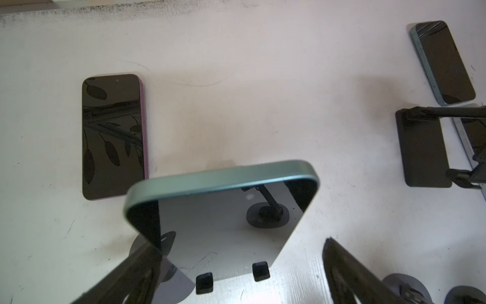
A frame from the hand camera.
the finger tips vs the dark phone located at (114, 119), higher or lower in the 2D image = lower
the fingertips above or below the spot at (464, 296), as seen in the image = above
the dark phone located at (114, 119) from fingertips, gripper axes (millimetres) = 163 to the left, 24 up and 146 forward
